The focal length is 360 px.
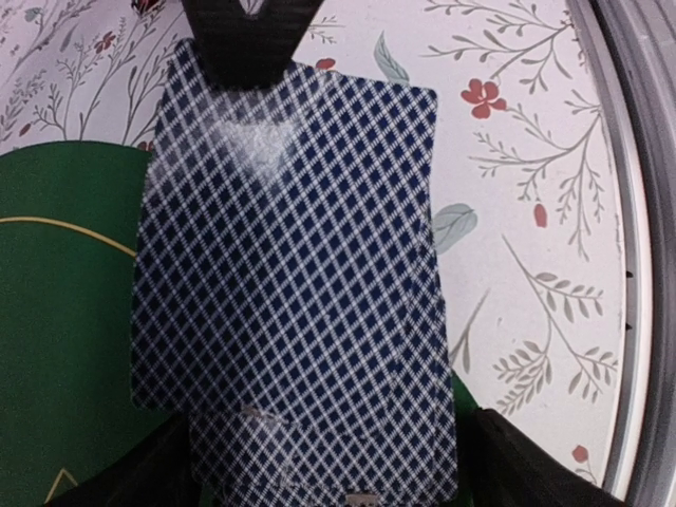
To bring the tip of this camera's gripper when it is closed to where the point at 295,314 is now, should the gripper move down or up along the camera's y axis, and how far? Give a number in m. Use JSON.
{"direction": "up", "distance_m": 0.037}

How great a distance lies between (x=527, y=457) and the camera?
0.204ft

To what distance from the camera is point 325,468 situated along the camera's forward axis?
0.08 meters

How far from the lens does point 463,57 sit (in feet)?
0.41

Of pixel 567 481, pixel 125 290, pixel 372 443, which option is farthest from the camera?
pixel 125 290

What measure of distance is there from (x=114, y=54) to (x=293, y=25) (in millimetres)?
137

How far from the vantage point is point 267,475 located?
0.08 m

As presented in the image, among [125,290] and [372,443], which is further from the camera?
[125,290]

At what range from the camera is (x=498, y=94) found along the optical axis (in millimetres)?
121

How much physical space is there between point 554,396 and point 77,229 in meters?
0.18

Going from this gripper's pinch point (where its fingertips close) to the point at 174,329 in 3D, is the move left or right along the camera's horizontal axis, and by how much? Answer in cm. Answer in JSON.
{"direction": "left", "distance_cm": 3.4}

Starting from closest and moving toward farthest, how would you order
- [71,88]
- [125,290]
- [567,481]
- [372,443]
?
1. [567,481]
2. [372,443]
3. [125,290]
4. [71,88]

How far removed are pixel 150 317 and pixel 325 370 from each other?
4.0cm

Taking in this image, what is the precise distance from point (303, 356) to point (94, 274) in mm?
90

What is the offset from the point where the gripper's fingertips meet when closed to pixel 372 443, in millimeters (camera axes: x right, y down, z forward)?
(8, -5, -16)

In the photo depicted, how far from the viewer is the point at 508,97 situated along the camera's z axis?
0.12 metres

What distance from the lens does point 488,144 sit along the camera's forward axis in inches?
4.60

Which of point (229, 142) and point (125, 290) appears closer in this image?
point (229, 142)

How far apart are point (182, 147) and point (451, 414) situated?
8.7 cm

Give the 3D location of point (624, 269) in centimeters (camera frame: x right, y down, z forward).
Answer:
(10.8, 0.8, 10.5)

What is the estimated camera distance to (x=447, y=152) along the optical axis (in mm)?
117

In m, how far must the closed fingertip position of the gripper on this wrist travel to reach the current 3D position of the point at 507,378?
0.06

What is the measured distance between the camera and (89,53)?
14.0cm

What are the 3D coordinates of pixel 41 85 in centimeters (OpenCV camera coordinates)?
(-16.3, -9.1, 13.9)

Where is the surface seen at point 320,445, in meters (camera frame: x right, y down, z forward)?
(-0.004, 0.047, 0.078)

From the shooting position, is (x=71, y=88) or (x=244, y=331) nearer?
(x=244, y=331)

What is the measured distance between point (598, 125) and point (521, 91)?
0.124ft
